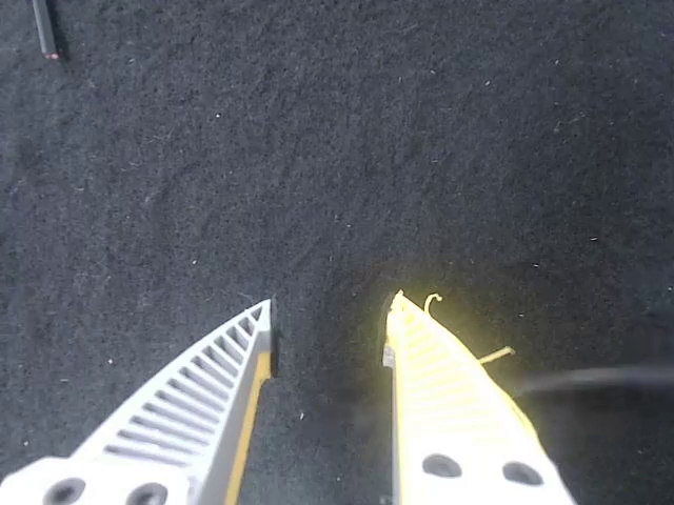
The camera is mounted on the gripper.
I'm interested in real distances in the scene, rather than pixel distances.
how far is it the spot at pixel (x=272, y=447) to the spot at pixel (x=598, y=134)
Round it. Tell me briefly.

About 6in apart.

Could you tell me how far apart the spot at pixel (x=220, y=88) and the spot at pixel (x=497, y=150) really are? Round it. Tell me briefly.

It comes to 4in.

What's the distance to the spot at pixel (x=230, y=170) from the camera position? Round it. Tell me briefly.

6in from the camera.

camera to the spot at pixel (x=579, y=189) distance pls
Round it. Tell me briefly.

Somewhere near 6in.

